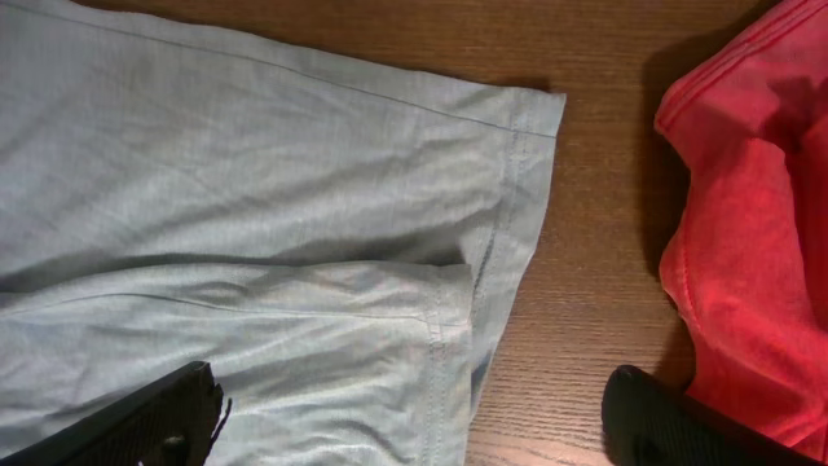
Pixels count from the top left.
| the cloth at (274, 196) left/right from fingers | Left by 3 inches. |
| the cloth at (274, 196) offset from the fingertips along pointing direction | 5 inches. |
